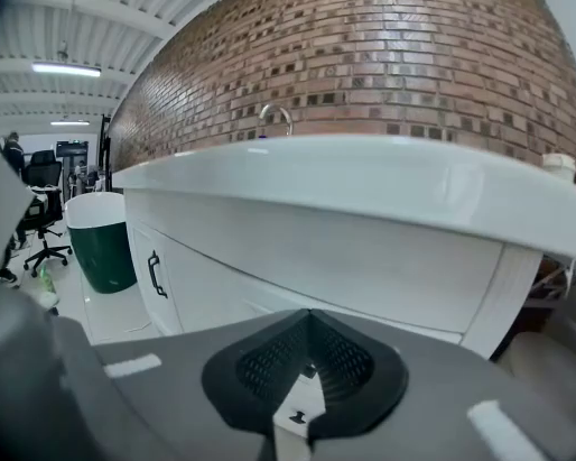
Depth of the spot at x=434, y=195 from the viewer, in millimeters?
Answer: roughly 73mm
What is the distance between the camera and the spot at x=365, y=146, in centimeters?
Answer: roughly 8.7cm
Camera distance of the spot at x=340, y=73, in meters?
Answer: roughly 0.488m
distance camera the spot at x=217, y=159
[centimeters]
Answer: roughly 15.2cm
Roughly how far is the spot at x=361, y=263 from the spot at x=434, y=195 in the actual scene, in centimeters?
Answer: roughly 7.9cm
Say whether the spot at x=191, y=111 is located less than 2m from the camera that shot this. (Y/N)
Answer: Y
